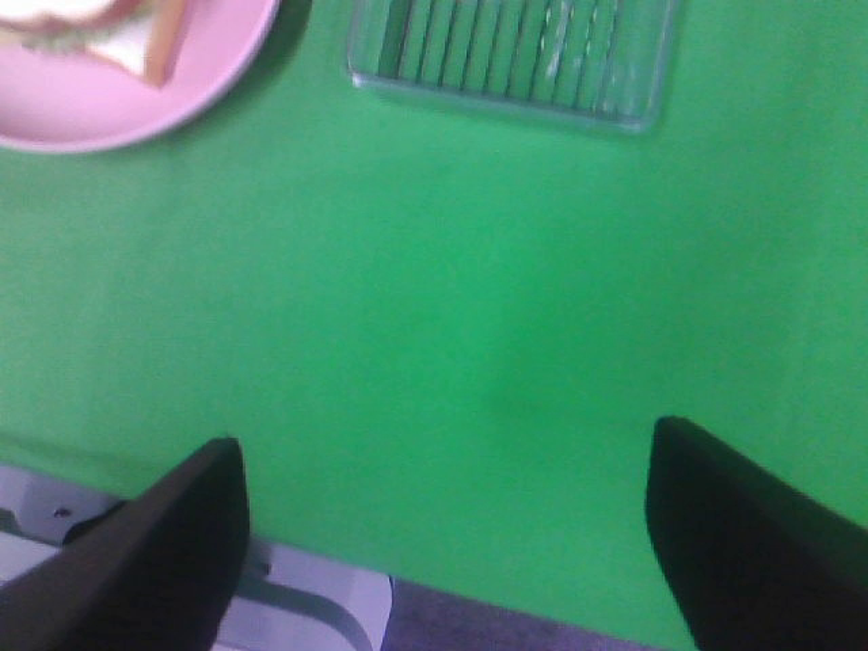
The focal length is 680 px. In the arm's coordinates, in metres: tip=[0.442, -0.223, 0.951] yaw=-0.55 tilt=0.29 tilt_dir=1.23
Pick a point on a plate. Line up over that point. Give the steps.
Plate: at (71, 102)
Going straight down, the gripper lands at: (451, 330)
Error right in the image ≈ -0.187 m
Error up in the image ≈ 0.108 m
Image right, in the arm's axes = (cos(yaw), sin(yaw)) = (cos(-0.55), sin(-0.55)) = (0.853, -0.523)
Image up, in the arm's axes = (-sin(yaw), cos(yaw)) = (0.523, 0.853)
Move = error right × image right + error up × image up = -0.187 × (0.853, -0.523) + 0.108 × (0.523, 0.853) = (-0.103, 0.190) m
New position = tip + move = (0.442, -0.223) + (-0.103, 0.190) = (0.339, -0.033) m
Distance to move = √((-0.103)² + 0.190²) = 0.216 m
Already lined up (within 0.02 m)? 0.216 ≥ 0.02, so no
